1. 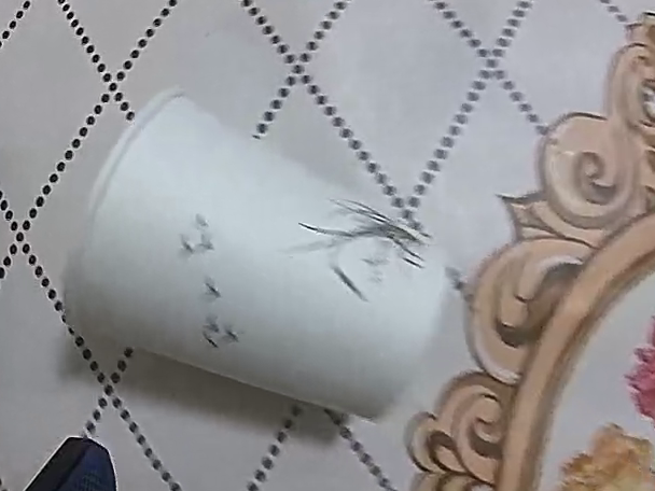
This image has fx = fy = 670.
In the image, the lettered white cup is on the left.
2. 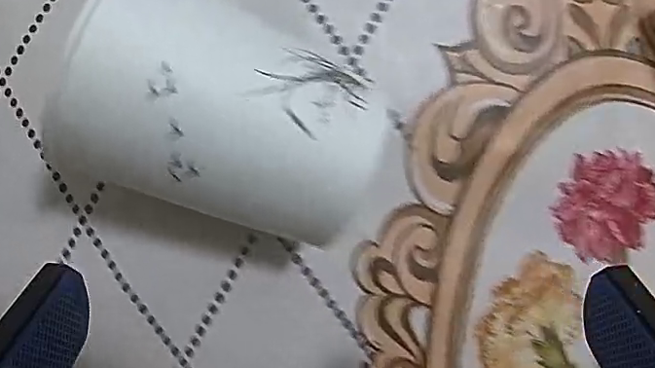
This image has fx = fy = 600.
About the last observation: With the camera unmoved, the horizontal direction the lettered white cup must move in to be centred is right.
